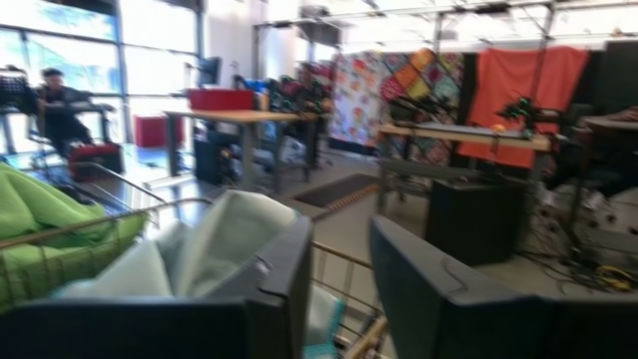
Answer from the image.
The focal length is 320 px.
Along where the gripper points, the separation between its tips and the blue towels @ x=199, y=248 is 124 mm.
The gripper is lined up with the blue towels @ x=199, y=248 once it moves 105 mm left and 85 mm down.
